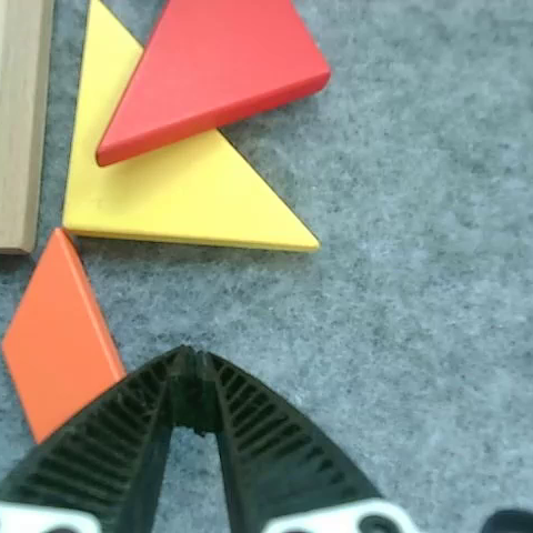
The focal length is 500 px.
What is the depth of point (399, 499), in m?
0.13
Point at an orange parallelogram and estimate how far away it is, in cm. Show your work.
Pixel: (60, 334)
Edges: (2, 354), (101, 313)
Apparent span = sqrt((101 - 2)^2 + (354 - 313)^2) = 107 px
True span ≈ 2.8 cm
Depth = focal length * true span / apparent span = 500 * 2.8 / 107 = 13.1 cm
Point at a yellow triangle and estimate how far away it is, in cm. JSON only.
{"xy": [182, 193], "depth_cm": 13.5}
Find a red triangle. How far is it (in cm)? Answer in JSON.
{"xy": [210, 68], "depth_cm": 13.2}
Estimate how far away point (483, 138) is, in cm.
14.6
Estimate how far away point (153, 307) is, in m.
0.14
